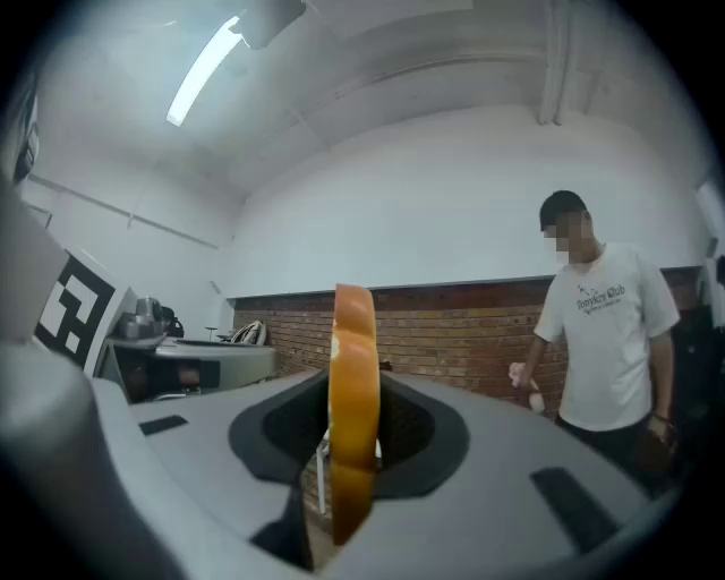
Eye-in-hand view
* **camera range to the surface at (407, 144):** 4 ft.
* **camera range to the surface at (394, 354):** 3 ft.
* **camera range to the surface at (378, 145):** 4 ft.
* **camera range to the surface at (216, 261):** 6 ft.
